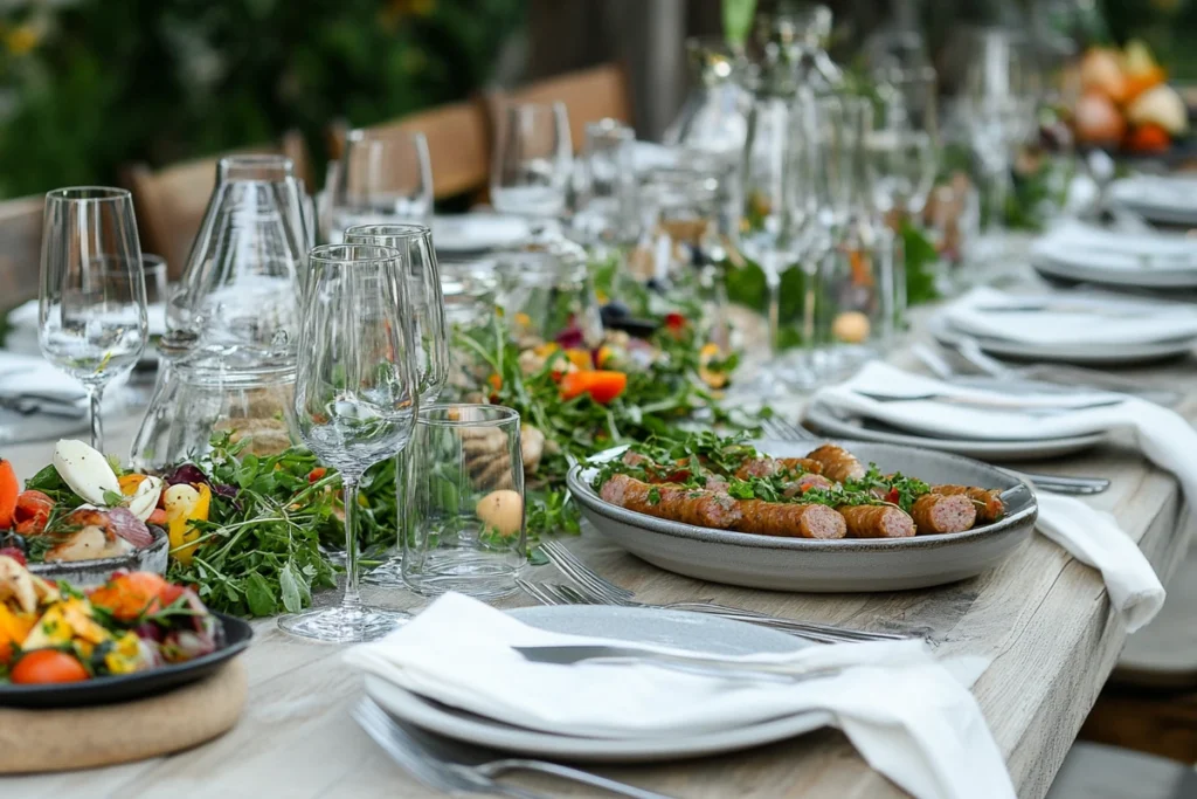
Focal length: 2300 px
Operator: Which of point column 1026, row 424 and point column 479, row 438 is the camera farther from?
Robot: The farther one is point column 1026, row 424.
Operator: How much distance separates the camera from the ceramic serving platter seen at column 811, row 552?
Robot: 1.48 m from the camera.
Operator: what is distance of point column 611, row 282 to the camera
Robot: About 2.15 m.
